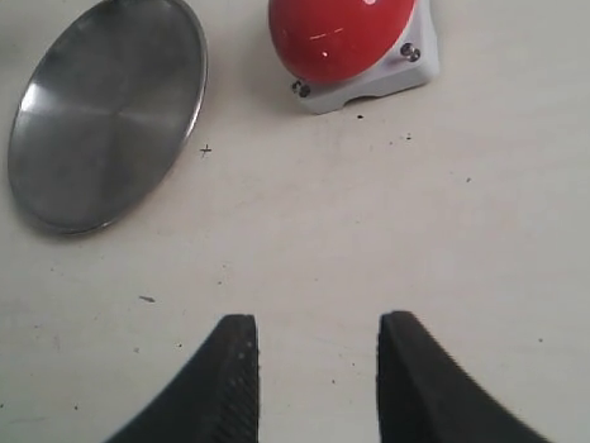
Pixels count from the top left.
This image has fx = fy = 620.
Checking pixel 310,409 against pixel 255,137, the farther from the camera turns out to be pixel 255,137.
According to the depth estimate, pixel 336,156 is 37.6 cm from the camera.
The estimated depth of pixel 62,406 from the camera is 43.6 cm.
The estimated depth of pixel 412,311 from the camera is 32.3 cm.
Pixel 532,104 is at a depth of 32.0 cm.
